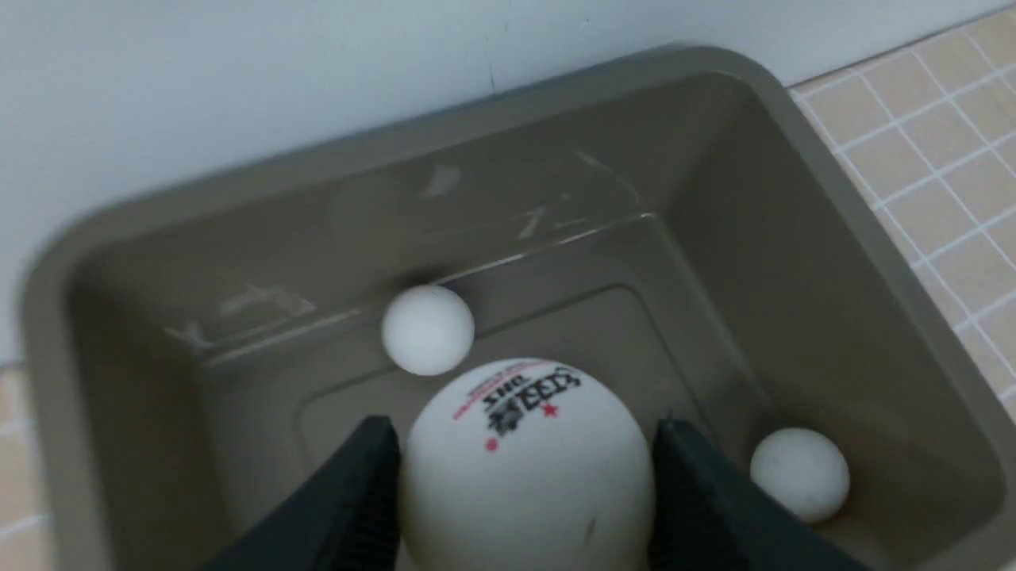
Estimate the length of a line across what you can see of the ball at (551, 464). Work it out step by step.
Real size ≈ 3.7 cm
Opposite edges: (402, 464), (651, 464)
Apparent size = 651 − 402 = 249 px
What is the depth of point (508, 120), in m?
0.28
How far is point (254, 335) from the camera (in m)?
0.31
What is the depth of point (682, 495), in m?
0.10
